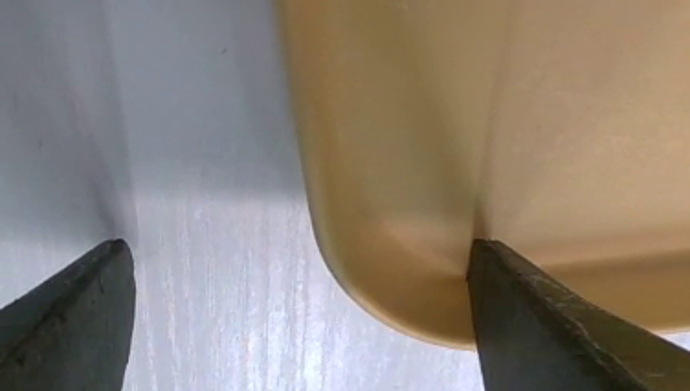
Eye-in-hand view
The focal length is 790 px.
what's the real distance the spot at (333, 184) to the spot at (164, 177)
3.1 cm.

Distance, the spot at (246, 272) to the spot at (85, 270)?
4.1 cm.

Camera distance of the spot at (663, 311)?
15.8 cm.

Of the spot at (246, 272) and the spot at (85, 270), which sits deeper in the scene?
The spot at (246, 272).

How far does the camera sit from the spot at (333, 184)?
14.0 cm.

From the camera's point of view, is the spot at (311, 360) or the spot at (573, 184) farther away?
The spot at (311, 360).

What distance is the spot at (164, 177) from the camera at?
14.4 cm.

